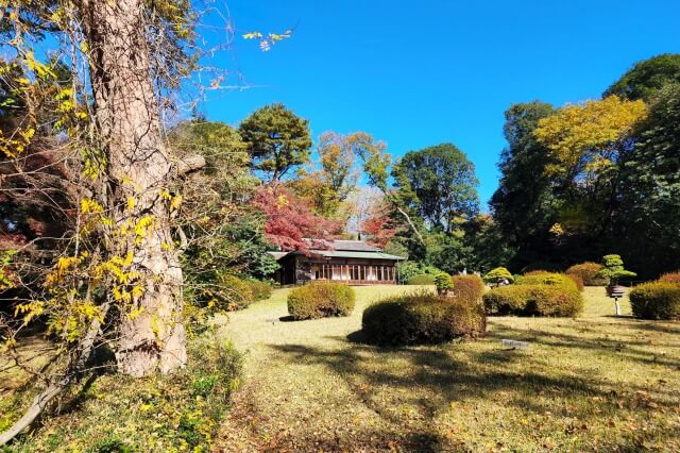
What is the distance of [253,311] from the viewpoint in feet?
60.7

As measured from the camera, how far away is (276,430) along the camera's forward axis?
14.4 ft

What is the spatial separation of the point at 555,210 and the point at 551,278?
19.7m

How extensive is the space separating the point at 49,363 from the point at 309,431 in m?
2.51

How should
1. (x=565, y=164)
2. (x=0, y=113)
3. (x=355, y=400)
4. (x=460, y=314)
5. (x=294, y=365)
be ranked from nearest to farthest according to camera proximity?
(x=355, y=400) → (x=294, y=365) → (x=460, y=314) → (x=0, y=113) → (x=565, y=164)

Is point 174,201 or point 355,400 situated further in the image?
point 355,400

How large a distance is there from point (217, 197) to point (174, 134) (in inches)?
58.2

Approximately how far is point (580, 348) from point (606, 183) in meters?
26.2

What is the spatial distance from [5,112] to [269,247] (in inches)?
677

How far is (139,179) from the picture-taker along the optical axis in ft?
13.8

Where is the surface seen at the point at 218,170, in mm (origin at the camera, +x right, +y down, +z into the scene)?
(-1480, -678, 5113)

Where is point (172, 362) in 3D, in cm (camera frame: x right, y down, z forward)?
(-175, 142, 441)

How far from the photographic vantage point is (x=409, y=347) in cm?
855

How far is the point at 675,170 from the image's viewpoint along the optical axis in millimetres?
22234

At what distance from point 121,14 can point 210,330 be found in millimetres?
3963

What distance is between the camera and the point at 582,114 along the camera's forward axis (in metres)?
28.9

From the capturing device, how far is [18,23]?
3014 millimetres

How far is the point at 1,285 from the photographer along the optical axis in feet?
8.86

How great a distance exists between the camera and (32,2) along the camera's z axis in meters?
3.46

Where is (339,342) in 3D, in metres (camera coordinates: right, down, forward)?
(-0.01, 2.59, 9.36)

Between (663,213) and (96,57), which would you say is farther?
(663,213)

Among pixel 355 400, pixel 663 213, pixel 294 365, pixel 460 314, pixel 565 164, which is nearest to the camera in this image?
pixel 355 400
